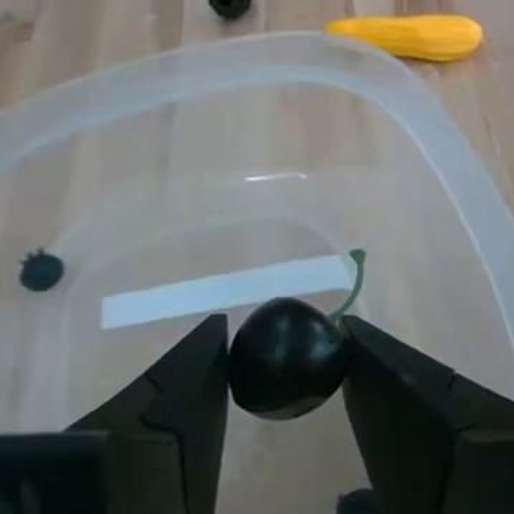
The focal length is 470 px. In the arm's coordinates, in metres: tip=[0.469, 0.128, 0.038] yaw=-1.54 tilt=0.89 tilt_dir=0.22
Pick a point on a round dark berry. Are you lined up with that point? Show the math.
Round dark berry: pixel (287, 357)
Going straight down, the gripper lands at: (295, 334)
Gap right in the picture ≈ 0.000 m
Gap up in the picture ≈ -0.009 m
Picture right, in the arm's axes = (cos(yaw), sin(yaw)) = (cos(-1.54), sin(-1.54)) = (0.031, -1.000)
Picture up, in the arm's axes = (-sin(yaw), cos(yaw)) = (1.000, 0.031)
Move = gap right · picture right + gap up · picture up = 0.000 · (0.031, -1.000) + (-0.009) · (1.000, 0.031) = (-0.009, 0.000) m
Goal = tip + move = (0.469, 0.128) + (-0.009, 0.000) = (0.460, 0.128) m
Length of the move = √((-0.009)² + 0.000²) = 0.009 m
Lined up (within 0.02 m)? 0.009 < 0.02, so yes
